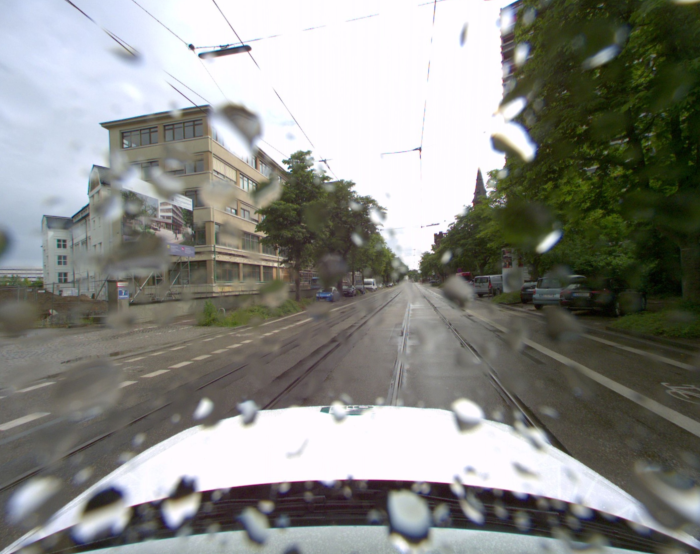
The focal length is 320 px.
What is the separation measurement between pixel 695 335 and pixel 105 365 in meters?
13.6

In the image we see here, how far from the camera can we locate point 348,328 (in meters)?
11.2

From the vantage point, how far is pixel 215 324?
13958mm

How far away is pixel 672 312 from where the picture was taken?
351 inches

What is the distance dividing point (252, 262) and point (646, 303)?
130ft

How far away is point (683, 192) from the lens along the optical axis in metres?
9.27

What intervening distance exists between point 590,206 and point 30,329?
25.1 m

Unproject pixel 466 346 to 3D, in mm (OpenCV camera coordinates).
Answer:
(2722, 1619, 7655)

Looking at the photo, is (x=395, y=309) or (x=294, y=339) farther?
(x=395, y=309)

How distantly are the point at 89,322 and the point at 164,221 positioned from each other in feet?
19.7

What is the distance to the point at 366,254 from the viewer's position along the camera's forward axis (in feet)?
151

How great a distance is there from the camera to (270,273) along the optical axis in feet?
173

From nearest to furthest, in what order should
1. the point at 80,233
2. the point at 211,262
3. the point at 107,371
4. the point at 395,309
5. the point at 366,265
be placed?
the point at 107,371 → the point at 395,309 → the point at 211,262 → the point at 366,265 → the point at 80,233

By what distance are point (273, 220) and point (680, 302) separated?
18968mm

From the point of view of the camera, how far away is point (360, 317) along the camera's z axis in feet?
48.2

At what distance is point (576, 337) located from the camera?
846cm

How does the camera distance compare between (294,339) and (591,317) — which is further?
(591,317)

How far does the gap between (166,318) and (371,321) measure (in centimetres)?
1073

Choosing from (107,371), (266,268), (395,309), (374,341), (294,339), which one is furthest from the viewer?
(266,268)

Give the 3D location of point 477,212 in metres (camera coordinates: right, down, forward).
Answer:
(15.27, -7.67, 39.73)

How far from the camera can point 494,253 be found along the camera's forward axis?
43.2 meters

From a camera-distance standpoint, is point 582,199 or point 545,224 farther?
point 545,224

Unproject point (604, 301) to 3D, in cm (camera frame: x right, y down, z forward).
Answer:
(891, 87, 1162)
